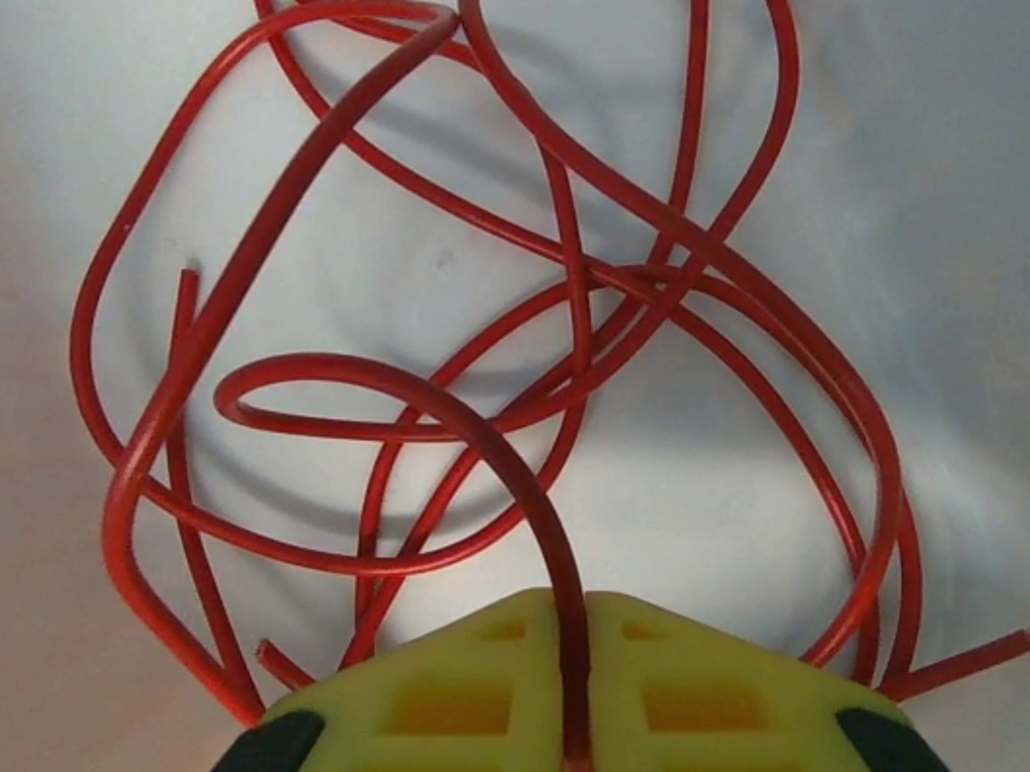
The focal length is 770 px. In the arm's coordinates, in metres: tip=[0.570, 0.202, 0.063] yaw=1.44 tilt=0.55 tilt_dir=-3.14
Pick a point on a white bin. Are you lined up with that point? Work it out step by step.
White bin: pixel (972, 211)
Where the gripper would land: (593, 567)
Error right in the picture ≈ 0.060 m
Error up in the picture ≈ 0.057 m
Picture right, in the arm's axes = (cos(yaw), sin(yaw)) = (cos(1.44), sin(1.44)) = (0.130, 0.991)
Picture up, in the arm's axes = (-sin(yaw), cos(yaw)) = (-0.991, 0.130)
Move = error right × picture right + error up × picture up = 0.060 × (0.130, 0.991) + 0.057 × (-0.991, 0.130) = (-0.049, 0.067) m
Goal = tip + move = (0.570, 0.202) + (-0.049, 0.067) = (0.521, 0.269) m
Distance to move = √((-0.049)² + 0.067²) = 0.083 m
Lined up (within 0.02 m)? 0.083 ≥ 0.02, so no
